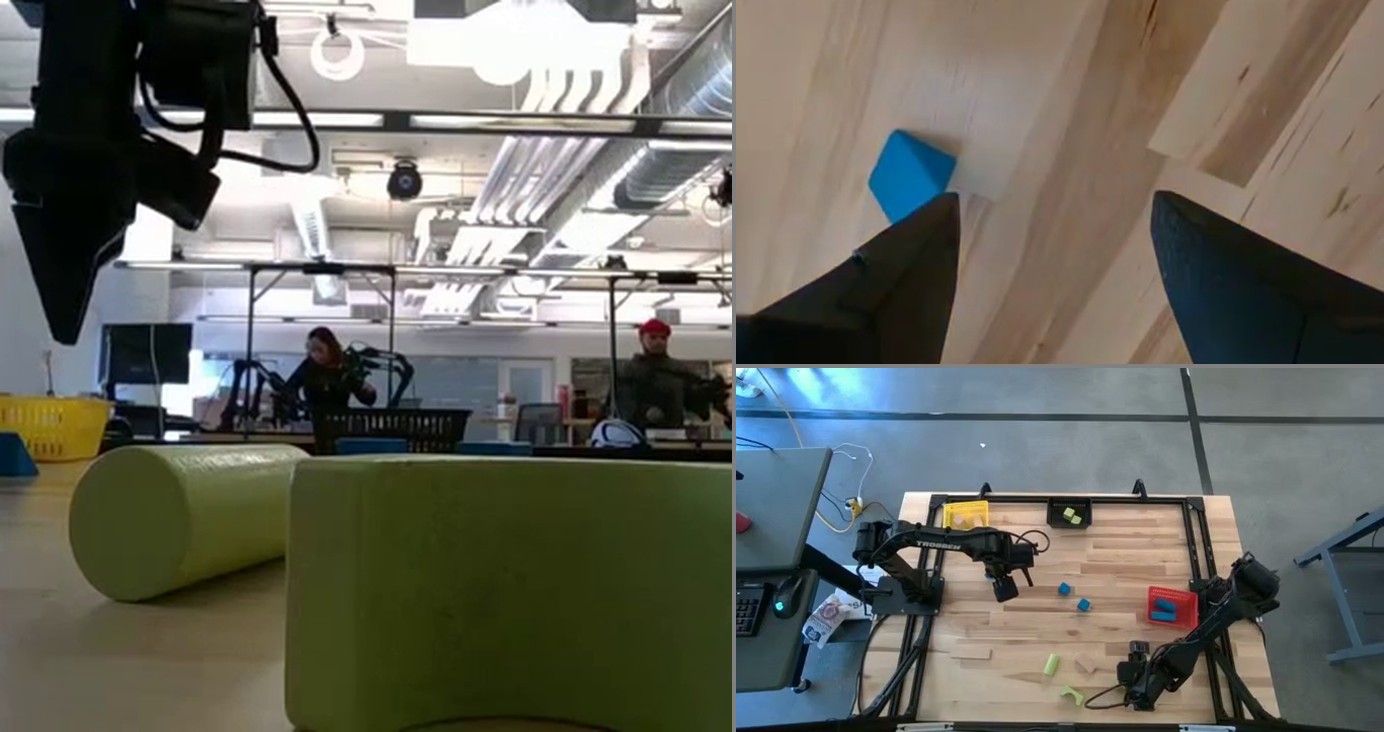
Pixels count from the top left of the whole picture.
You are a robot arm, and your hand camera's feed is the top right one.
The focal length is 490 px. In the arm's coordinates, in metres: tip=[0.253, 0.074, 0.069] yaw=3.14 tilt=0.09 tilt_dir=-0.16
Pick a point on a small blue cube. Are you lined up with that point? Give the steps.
Small blue cube: pixel (911, 175)
Spot straight below the gripper: (1064, 110)
Gap right in the picture: about -0.058 m
Gap up in the picture: about -0.021 m
Picture right, in the arm's axes = (cos(yaw), sin(yaw)) = (cos(3.14), sin(3.14)) = (-1.000, 0.002)
Picture up, in the arm's axes = (-sin(yaw), cos(yaw)) = (-0.002, -1.000)
Move = gap right * picture right + gap up * picture up = -0.058 * (-1.000, 0.002) + (-0.021) * (-0.002, -1.000) = (0.058, 0.021) m
New position = tip + move = (0.253, 0.074) + (0.058, 0.021) = (0.311, 0.095) m
Length of the move = sqrt(0.058^2 + 0.021^2) = 0.062 m
Lined up (within 0.02 m)? 0.062 >= 0.02, so no
